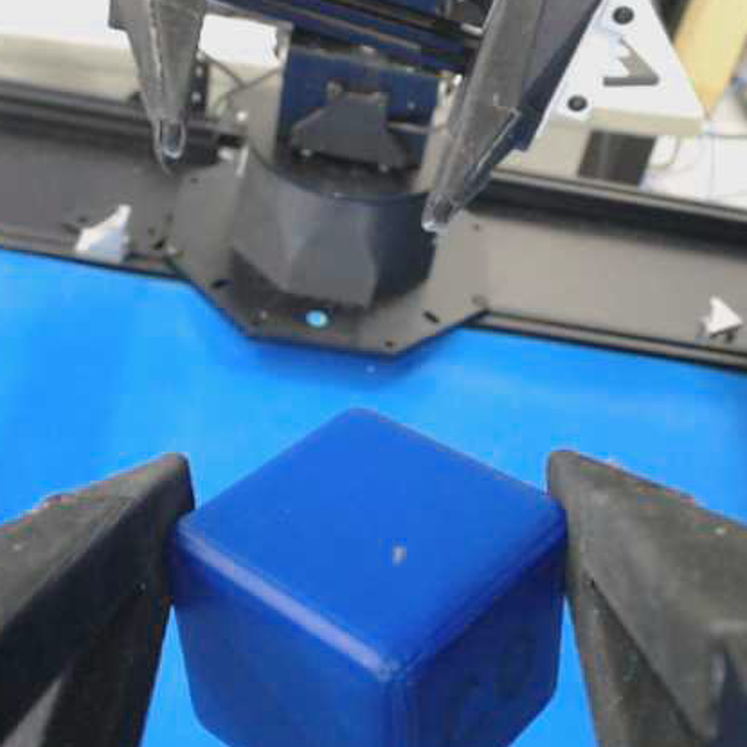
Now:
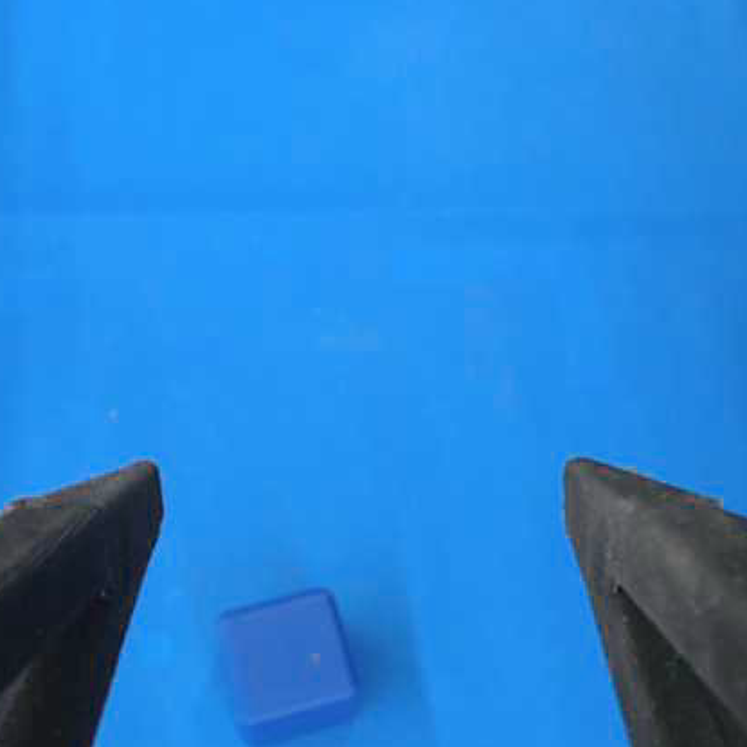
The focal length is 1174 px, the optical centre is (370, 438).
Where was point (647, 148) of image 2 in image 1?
hidden
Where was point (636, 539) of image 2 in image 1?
on the gripper
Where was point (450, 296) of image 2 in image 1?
hidden
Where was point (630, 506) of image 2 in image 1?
on the gripper
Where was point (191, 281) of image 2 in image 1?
hidden
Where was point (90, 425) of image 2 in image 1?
out of view
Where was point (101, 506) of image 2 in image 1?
on the gripper
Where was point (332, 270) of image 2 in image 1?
hidden
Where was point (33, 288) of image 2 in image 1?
hidden
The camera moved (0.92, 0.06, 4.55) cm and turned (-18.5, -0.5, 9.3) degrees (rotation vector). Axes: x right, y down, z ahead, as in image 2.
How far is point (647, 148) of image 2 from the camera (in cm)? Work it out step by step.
In image 1: hidden, so can't triangulate
Depth ≈ 53.5 cm
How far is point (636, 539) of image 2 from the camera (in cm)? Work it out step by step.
In image 1: it moves with the camera, so can't triangulate
Depth ≈ 12.2 cm
